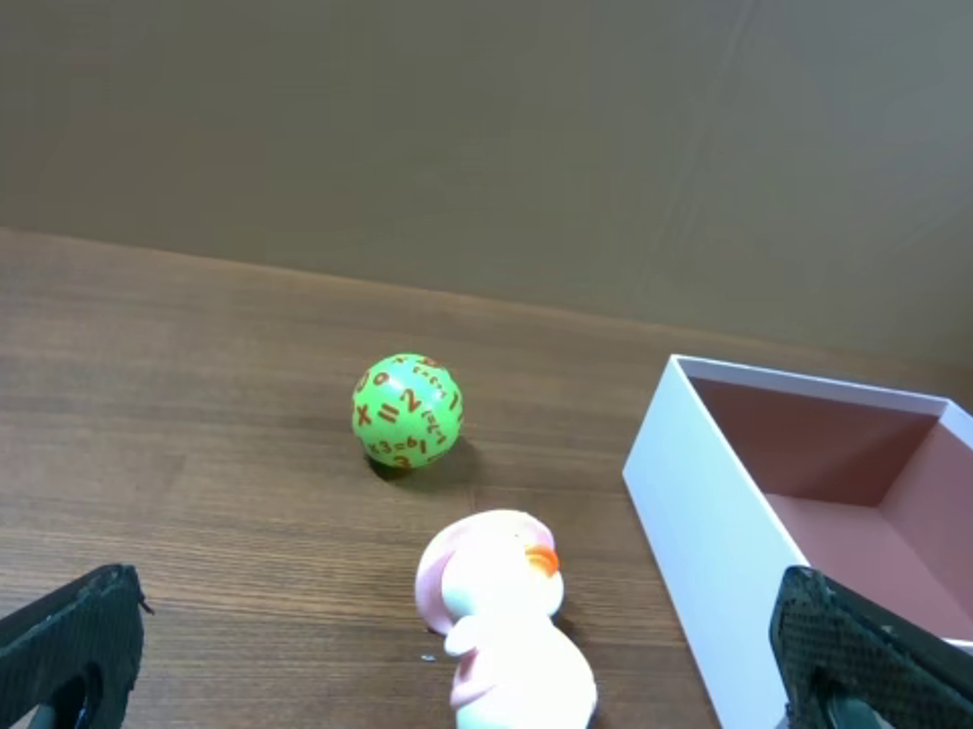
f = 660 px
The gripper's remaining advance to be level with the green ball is 23.7 cm.
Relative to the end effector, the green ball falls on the left.
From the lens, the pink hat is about 29.7 cm away.
